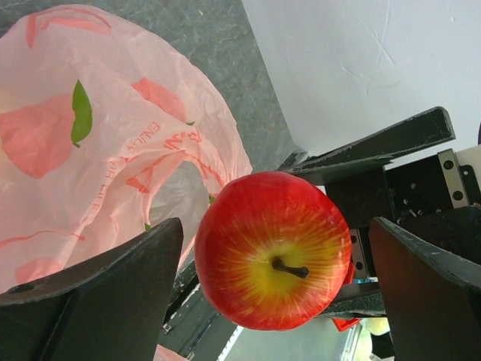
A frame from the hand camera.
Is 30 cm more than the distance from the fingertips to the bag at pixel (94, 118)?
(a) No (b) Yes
b

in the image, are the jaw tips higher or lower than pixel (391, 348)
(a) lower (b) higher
b

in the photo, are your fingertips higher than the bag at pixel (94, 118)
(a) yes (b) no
b

